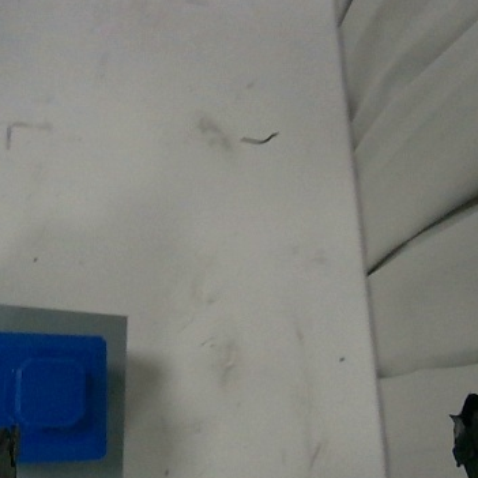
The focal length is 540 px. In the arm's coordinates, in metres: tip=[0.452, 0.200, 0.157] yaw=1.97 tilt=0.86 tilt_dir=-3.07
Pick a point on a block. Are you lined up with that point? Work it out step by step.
Block: at (44, 398)
Going straight down, the gripper lands at: (92, 445)
Offset right in the picture: about -0.019 m
Offset up in the picture: about 0.014 m
Picture right, in the arm's axes = (cos(yaw), sin(yaw)) = (cos(1.97), sin(1.97)) = (-0.389, 0.921)
Picture up, in the arm's axes = (-sin(yaw), cos(yaw)) = (-0.921, -0.389)
Move = offset right * picture right + offset up * picture up = -0.019 * (-0.389, 0.921) + 0.014 * (-0.921, -0.389) = (-0.006, -0.023) m
New position = tip + move = (0.452, 0.200) + (-0.006, -0.023) = (0.446, 0.177) m
Length of the move = sqrt((-0.006)^2 + (-0.023)^2) = 0.024 m
Lined up (within 0.02 m)? 0.024 >= 0.02, so no
